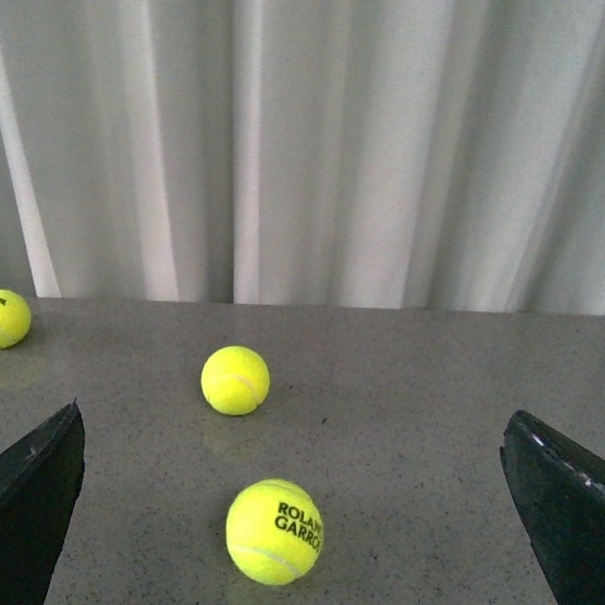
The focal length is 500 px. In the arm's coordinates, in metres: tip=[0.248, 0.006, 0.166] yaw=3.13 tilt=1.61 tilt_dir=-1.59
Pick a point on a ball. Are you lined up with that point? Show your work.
Ball: at (275, 531)
Where the gripper would land if lowered vertically: below the image
Offset right in the image ≈ 0.007 m
Offset up in the image ≈ 0.147 m
Image right, in the arm's axes = (cos(yaw), sin(yaw)) = (cos(3.13), sin(3.13)) = (-1.000, 0.012)
Image up, in the arm's axes = (-sin(yaw), cos(yaw)) = (-0.012, -1.000)
Move = offset right × image right + offset up × image up = 0.007 × (-1.000, 0.012) + 0.147 × (-0.012, -1.000) = (-0.009, -0.147) m
New position = tip + move = (0.248, 0.006) + (-0.009, -0.147) = (0.239, -0.141) m
Distance to move = √((-0.009)² + (-0.147)²) = 0.147 m
Lined up (within 0.02 m)? 0.147 ≥ 0.02, so no
